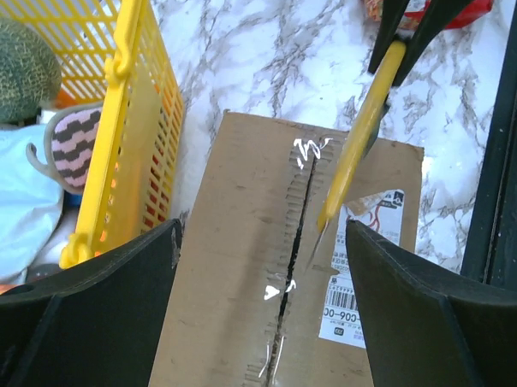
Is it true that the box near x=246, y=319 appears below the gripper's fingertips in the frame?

Yes

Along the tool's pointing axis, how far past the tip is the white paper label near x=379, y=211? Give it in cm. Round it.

8

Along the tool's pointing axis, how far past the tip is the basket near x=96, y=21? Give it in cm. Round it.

32

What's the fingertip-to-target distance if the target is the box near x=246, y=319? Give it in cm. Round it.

14

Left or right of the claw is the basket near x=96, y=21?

left

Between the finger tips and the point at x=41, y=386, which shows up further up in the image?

The finger tips

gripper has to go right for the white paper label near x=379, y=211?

Yes

